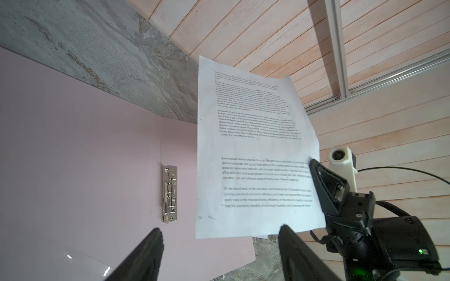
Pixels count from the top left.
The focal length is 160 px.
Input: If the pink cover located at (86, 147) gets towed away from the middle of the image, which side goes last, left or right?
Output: Right.
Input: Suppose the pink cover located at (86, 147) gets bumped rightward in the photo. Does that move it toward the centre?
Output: Yes.
